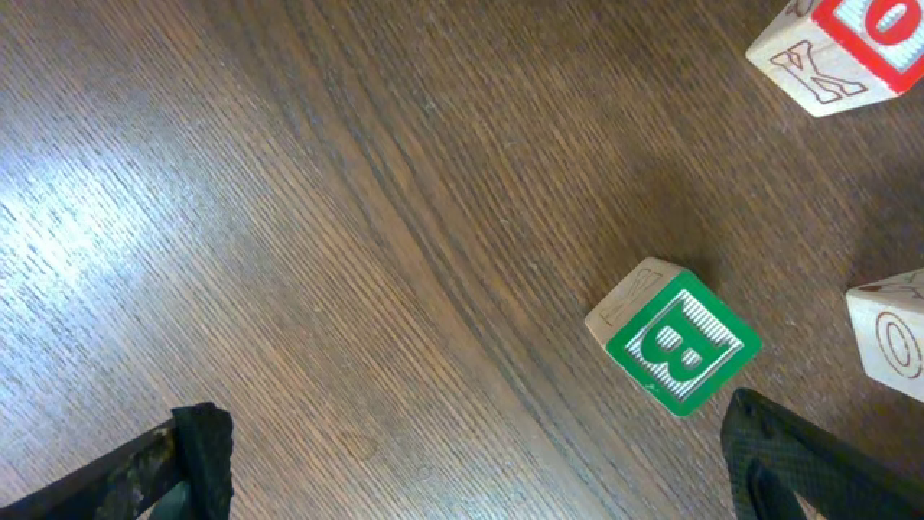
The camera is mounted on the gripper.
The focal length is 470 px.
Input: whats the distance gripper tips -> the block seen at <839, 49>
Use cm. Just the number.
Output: 16.2
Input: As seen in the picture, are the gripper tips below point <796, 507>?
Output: no
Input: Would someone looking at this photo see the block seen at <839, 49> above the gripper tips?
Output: yes
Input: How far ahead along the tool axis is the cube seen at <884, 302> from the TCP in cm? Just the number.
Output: 7.5
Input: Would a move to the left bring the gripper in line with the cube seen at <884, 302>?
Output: no
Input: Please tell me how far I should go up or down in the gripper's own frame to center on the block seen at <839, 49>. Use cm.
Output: up by 6.8
